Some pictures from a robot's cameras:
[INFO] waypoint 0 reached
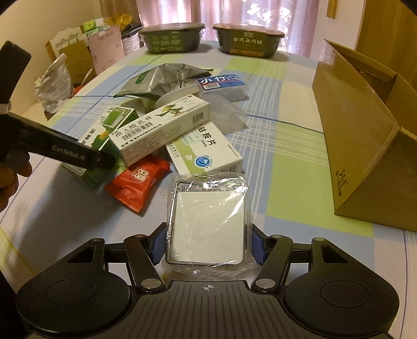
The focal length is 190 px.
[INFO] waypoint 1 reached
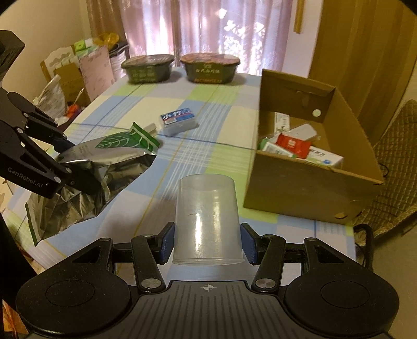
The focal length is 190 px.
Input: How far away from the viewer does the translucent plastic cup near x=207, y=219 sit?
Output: Approximately 12.1 cm.
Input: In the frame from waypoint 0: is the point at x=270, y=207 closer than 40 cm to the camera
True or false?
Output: True.
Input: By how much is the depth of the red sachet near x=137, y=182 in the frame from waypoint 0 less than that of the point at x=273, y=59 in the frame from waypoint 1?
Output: 103.3 cm.
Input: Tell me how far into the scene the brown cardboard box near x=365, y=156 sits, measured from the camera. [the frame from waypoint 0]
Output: Approximately 13.9 cm.
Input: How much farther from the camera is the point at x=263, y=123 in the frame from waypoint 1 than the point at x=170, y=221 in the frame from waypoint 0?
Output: 34.3 cm.
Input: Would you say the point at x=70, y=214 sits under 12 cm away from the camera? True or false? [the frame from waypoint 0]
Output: False.
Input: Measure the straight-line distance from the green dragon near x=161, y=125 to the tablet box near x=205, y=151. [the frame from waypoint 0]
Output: Approximately 5.5 cm.
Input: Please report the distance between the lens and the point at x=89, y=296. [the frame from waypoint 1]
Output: Approximately 4.6 cm.
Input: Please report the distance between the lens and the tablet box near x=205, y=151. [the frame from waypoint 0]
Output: Approximately 20.5 cm.
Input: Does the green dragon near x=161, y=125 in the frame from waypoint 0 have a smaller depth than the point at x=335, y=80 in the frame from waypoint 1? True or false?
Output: True.
